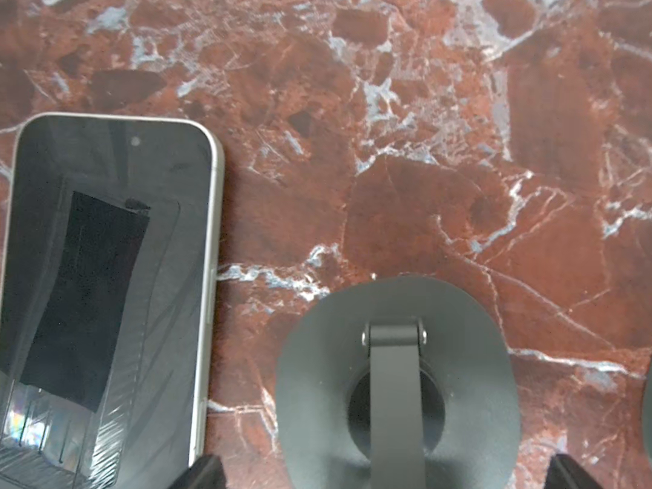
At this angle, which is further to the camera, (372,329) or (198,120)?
(198,120)

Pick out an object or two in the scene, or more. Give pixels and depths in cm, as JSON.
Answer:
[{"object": "bare black stand", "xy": [322, 377], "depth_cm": 13.7}, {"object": "phone", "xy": [101, 338], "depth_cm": 15.0}, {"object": "red marble-look tabletop", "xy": [434, 75], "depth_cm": 14.4}]

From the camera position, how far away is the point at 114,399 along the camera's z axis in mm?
149

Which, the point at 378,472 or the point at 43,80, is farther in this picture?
the point at 43,80

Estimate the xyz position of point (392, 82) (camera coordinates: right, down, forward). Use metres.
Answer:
(0.025, -0.055, 0.147)

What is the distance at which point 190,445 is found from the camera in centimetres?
14.3

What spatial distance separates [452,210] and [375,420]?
7.1cm

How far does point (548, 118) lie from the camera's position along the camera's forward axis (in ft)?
0.447

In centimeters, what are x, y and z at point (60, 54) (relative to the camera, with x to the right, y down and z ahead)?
(-9.7, -6.6, 17.0)

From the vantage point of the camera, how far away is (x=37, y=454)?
15.2cm

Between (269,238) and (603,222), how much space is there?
11.9 centimetres

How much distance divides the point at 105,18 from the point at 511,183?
6.36 inches

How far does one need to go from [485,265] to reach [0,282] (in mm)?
175

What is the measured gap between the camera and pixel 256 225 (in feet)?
0.497

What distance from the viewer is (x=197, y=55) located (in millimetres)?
160

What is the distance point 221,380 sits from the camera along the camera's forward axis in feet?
0.491

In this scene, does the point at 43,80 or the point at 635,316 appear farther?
the point at 43,80

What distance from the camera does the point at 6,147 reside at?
6.72 inches
